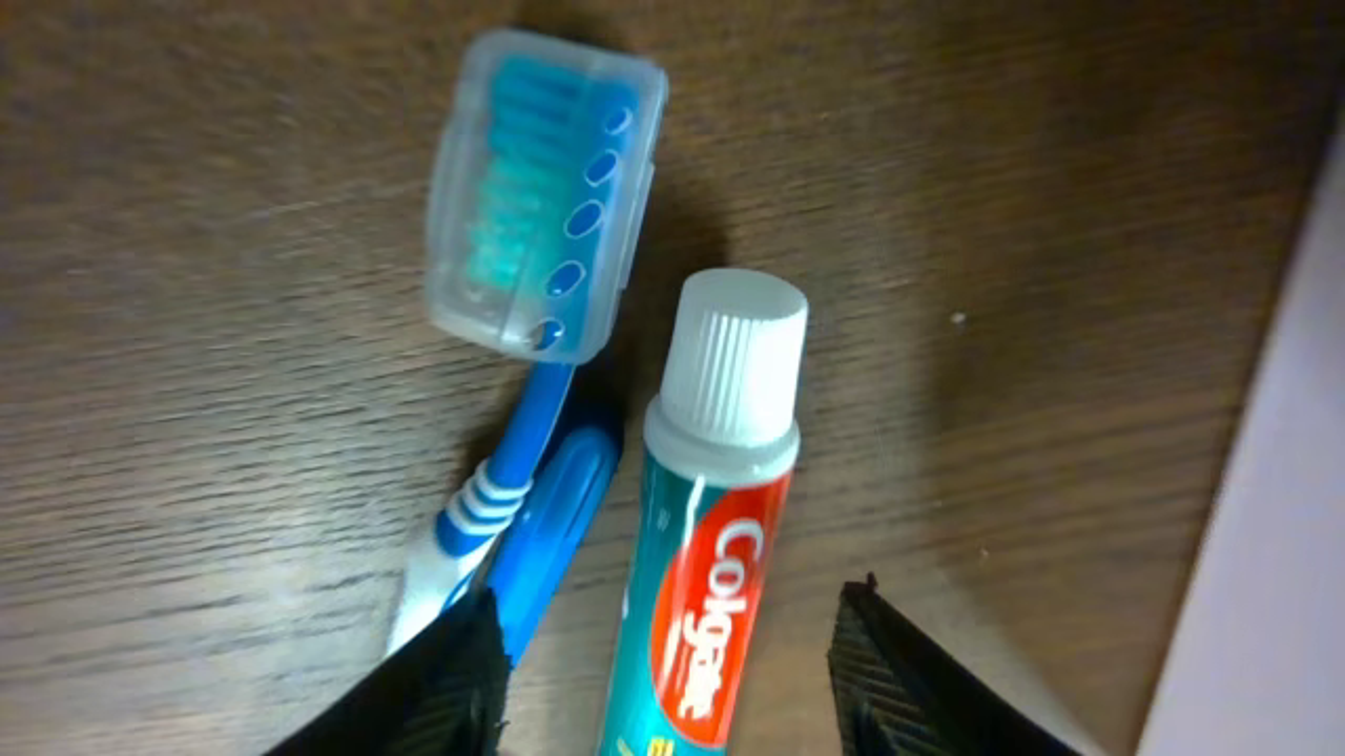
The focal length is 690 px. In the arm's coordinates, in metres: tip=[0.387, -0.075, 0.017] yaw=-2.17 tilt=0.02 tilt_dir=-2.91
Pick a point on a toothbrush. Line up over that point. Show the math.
Toothbrush: at (536, 200)
Where the gripper would land: (668, 596)
Gap right in the image ~ -0.015 m
Gap up in the image ~ 0.056 m
Image right, in the arm's axes = (cos(yaw), sin(yaw)) = (cos(-2.17), sin(-2.17)) = (-0.564, -0.826)
Image up, in the arm's axes = (-sin(yaw), cos(yaw)) = (0.826, -0.564)
Move = gap right * image right + gap up * image up = -0.015 * (-0.564, -0.826) + 0.056 * (0.826, -0.564) = (0.055, -0.019) m
New position = tip + move = (0.387, -0.075) + (0.055, -0.019) = (0.442, -0.094) m
Distance to move = sqrt(0.055**2 + (-0.019)**2) = 0.058 m
Lined up to begin with (within 0.02 m)? 0.058 >= 0.02, so no
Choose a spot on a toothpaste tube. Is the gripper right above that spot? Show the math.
Toothpaste tube: at (705, 578)
Where the gripper would land: (668, 596)
Gap right in the image ~ 0.006 m
Gap up in the image ~ 0.004 m
Image right, in the arm's axes = (cos(yaw), sin(yaw)) = (cos(-2.17), sin(-2.17)) = (-0.564, -0.826)
Image up, in the arm's axes = (-sin(yaw), cos(yaw)) = (0.826, -0.564)
Move = gap right * image right + gap up * image up = 0.006 * (-0.564, -0.826) + 0.004 * (0.826, -0.564) = (0.000, -0.007) m
New position = tip + move = (0.387, -0.075) + (0.000, -0.007) = (0.387, -0.082) m
Distance to move = sqrt(0.000**2 + (-0.007)**2) = 0.007 m
Lined up (within 0.02 m)? 0.007 < 0.02, so yes
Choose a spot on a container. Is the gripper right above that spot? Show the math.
Container: at (1287, 505)
Where the gripper would land: (668, 596)
Gap right in the image ~ 0.109 m
Gap up in the image ~ 0.000 m
Image right, in the arm's axes = (cos(yaw), sin(yaw)) = (cos(-2.17), sin(-2.17)) = (-0.564, -0.826)
Image up, in the arm's axes = (-sin(yaw), cos(yaw)) = (0.826, -0.564)
Move = gap right * image right + gap up * image up = 0.109 * (-0.564, -0.826) + 0.000 * (0.826, -0.564) = (-0.061, -0.090) m
New position = tip + move = (0.387, -0.075) + (-0.061, -0.090) = (0.326, -0.165) m
Distance to move = sqrt((-0.061)**2 + (-0.090)**2) = 0.109 m
Lined up (within 0.02 m)? 0.109 >= 0.02, so no
